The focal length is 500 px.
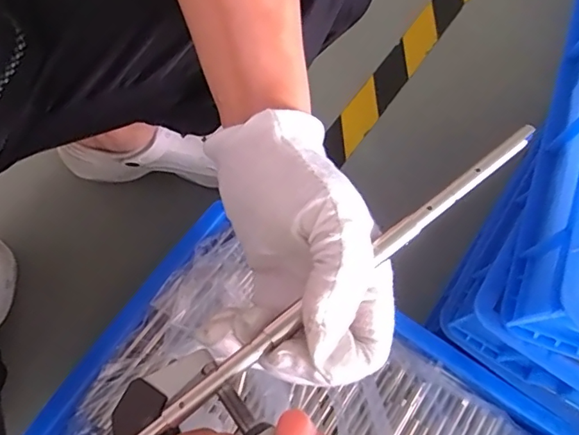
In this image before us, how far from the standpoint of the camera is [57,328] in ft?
2.161

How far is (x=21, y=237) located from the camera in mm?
660

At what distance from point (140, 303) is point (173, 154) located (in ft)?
0.552

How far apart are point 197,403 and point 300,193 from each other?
0.086 meters

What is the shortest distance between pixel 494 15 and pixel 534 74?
0.134m

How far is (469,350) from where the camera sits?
447 millimetres

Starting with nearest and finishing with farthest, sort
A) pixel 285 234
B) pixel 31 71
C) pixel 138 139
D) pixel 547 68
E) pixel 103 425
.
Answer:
pixel 285 234 < pixel 31 71 < pixel 103 425 < pixel 138 139 < pixel 547 68

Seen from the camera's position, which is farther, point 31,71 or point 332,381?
point 31,71

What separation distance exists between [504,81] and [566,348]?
0.487 meters

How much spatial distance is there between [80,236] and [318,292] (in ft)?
1.868

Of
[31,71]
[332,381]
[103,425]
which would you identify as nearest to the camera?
[332,381]

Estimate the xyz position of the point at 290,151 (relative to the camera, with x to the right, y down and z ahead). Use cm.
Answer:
(0.1, -2.6, 19.7)

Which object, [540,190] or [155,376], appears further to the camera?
[155,376]

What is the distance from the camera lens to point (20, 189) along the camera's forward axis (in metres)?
0.653

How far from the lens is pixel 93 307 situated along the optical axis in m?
0.672

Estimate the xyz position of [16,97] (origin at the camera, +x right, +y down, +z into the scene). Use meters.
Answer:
(-0.186, -0.083, 0.358)

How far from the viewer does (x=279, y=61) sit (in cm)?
22.2

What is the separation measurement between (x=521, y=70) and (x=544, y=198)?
0.374 metres

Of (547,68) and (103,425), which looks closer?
(103,425)

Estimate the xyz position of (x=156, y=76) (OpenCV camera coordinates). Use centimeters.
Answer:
(-8.7, -9.3, 33.7)

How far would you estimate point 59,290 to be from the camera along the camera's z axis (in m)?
0.668

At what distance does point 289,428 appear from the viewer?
0.166 meters

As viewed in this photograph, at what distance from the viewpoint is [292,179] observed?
0.631ft
